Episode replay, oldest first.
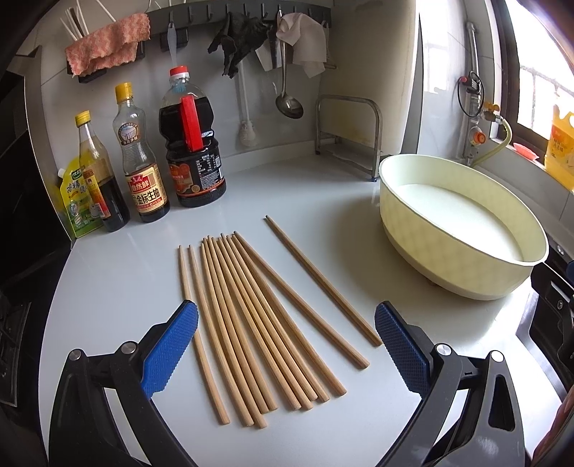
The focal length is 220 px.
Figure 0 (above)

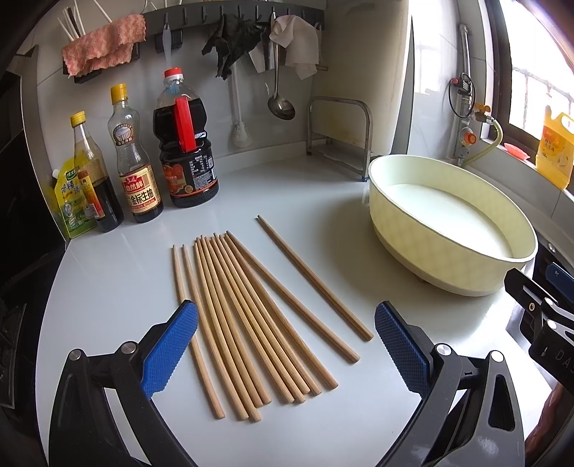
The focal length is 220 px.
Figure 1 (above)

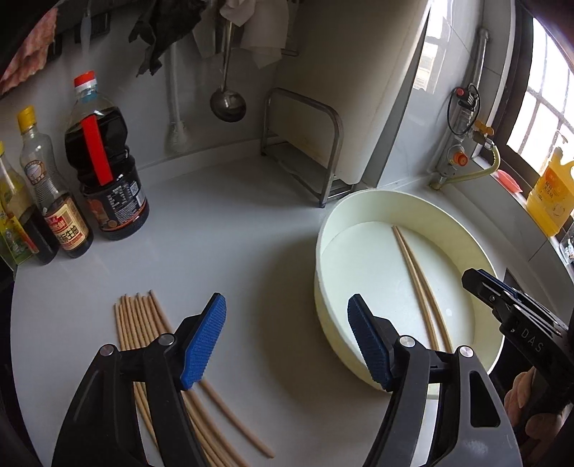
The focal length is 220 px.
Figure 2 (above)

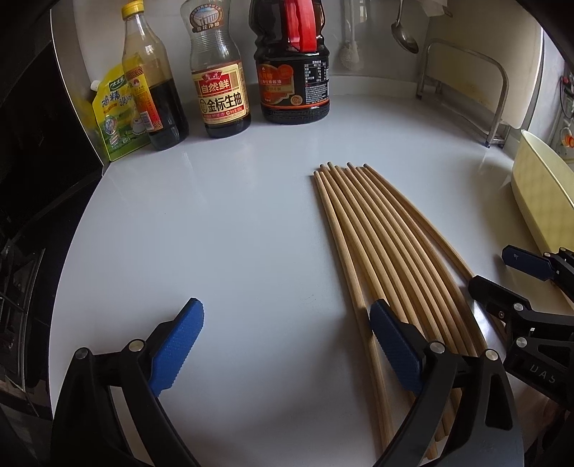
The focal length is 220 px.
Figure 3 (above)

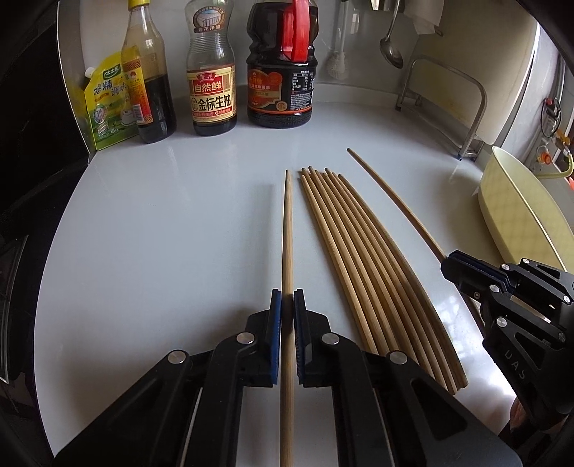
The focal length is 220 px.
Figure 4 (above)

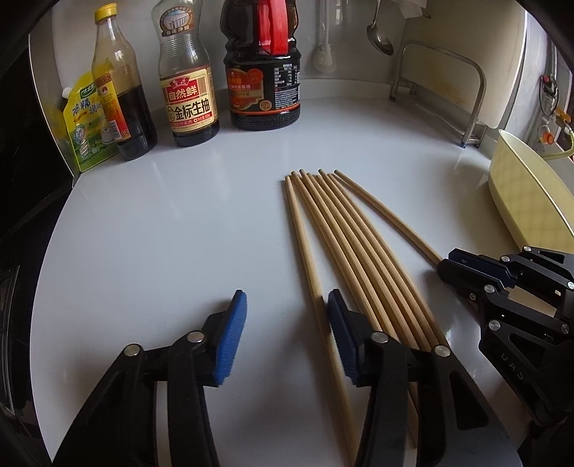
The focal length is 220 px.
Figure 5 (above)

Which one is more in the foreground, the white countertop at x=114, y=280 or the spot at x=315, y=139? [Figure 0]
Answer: The white countertop at x=114, y=280
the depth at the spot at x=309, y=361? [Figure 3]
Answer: 10.9 cm
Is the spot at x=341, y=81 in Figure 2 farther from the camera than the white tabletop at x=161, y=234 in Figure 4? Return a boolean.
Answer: True
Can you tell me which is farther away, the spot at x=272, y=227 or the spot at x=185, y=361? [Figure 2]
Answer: The spot at x=272, y=227
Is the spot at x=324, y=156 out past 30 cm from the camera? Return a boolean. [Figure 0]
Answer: True
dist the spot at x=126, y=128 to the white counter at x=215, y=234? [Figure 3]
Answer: 30.7 cm
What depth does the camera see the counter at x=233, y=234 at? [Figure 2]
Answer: 32.0 cm
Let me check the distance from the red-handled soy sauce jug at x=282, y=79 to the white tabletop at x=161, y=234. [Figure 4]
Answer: 23.4 cm
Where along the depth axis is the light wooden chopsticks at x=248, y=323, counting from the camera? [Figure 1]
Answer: 19.3 cm
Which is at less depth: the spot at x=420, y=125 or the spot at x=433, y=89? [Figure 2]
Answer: The spot at x=433, y=89
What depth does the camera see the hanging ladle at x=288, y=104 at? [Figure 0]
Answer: 41.8 cm
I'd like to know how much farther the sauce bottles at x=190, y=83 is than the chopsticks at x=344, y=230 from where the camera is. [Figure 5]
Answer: 2.5 cm
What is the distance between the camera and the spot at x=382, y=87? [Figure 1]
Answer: 31.4 cm
